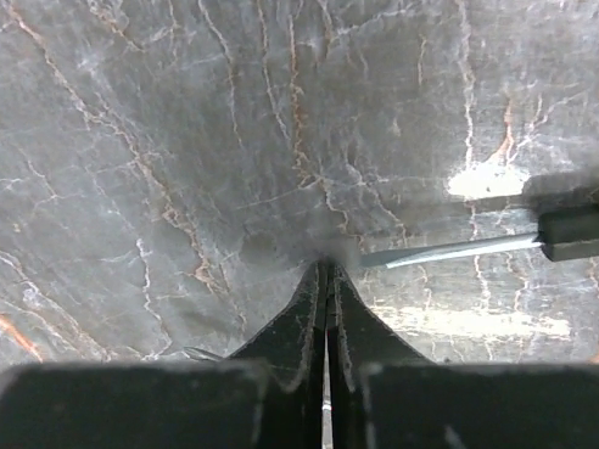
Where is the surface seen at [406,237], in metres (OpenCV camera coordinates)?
(0.032, 0.004, 0.140)

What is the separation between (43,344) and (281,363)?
0.156m

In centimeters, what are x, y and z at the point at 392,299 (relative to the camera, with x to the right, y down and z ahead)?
(3.0, 2.4, 15.3)

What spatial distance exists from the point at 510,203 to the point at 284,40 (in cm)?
7.5

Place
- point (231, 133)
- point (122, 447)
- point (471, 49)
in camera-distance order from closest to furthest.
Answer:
point (122, 447), point (471, 49), point (231, 133)

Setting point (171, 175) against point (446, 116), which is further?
point (171, 175)

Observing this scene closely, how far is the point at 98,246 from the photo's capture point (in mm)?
163

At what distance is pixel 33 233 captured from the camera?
0.165 metres

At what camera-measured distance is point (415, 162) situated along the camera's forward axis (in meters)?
0.127

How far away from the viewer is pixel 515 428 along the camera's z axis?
0.031 metres

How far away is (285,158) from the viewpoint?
0.438 ft

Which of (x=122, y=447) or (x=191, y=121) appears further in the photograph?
(x=191, y=121)

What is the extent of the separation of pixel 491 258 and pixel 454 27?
0.222ft

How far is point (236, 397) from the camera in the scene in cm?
3.4

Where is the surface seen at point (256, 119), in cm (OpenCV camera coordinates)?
(-1.1, -2.8, 12.9)

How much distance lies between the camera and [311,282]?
0.128 metres

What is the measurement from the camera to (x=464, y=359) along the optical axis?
0.533 feet

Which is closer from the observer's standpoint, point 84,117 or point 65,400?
point 65,400

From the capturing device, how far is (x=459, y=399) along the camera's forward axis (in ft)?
0.107

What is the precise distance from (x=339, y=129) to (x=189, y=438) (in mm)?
103

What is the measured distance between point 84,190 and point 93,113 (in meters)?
0.027

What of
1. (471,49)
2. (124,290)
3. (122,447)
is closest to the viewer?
(122,447)

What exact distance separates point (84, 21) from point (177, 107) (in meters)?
0.030
